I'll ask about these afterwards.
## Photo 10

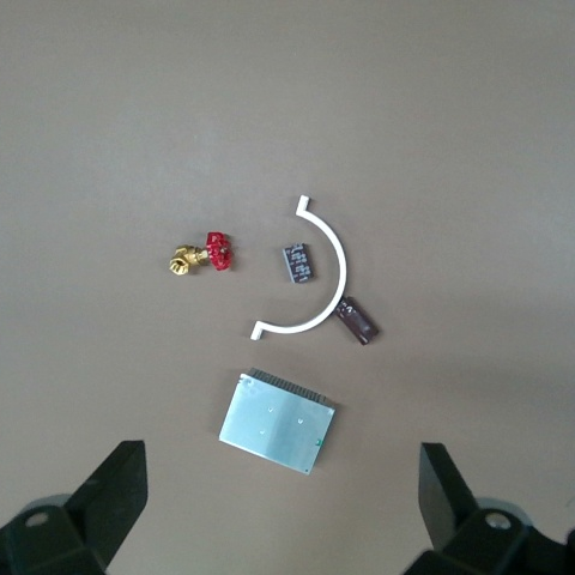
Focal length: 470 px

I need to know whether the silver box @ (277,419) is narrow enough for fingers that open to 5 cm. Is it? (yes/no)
no

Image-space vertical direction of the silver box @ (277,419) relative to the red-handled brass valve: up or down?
down

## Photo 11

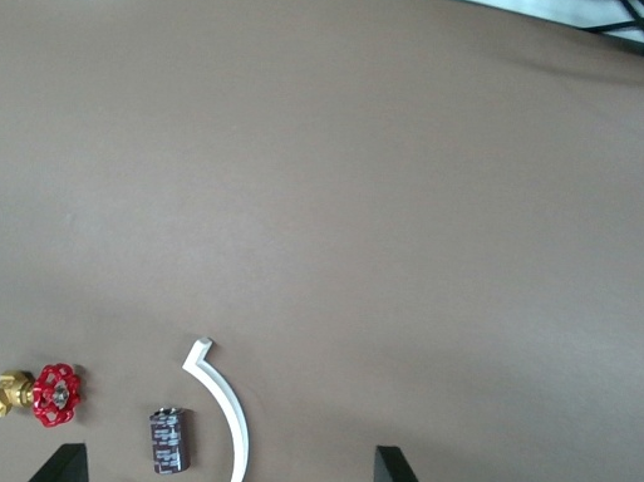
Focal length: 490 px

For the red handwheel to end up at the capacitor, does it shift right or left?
right

